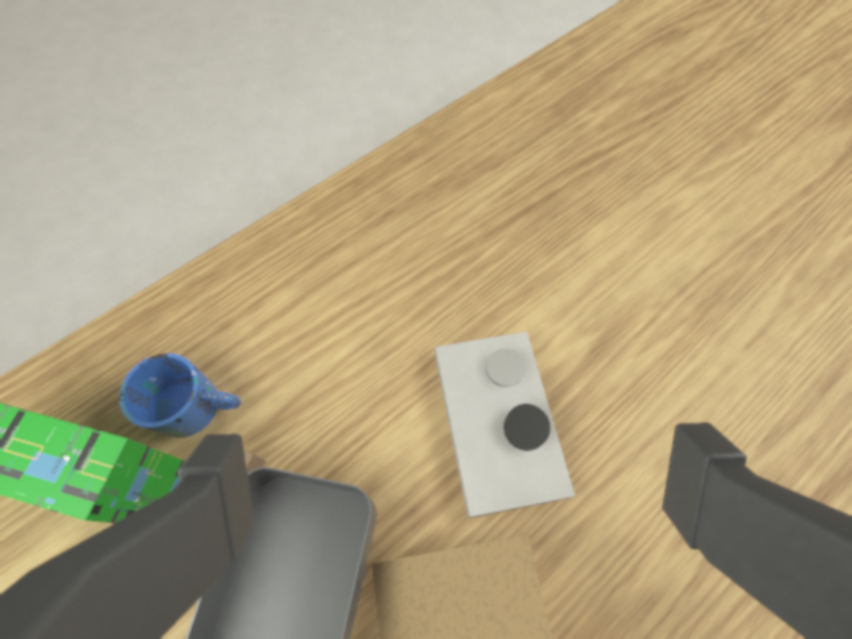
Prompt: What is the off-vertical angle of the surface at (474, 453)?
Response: 90 degrees

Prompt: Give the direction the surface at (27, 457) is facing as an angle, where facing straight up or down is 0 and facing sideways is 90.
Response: 0 degrees

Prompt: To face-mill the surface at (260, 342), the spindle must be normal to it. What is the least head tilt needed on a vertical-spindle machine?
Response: 0 degrees

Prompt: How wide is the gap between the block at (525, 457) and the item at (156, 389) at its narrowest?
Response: 21.3 centimeters

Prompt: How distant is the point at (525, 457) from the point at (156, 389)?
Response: 40.4 centimeters

